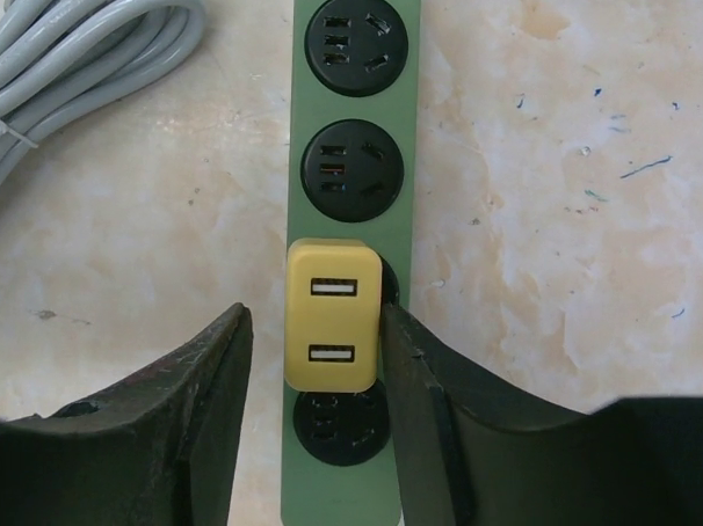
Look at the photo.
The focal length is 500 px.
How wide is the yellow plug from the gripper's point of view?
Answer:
2.4 cm.
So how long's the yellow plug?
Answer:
4.1 cm.
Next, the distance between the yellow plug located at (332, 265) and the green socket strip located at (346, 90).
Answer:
7.5 cm.
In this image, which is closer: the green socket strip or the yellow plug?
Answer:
The yellow plug.
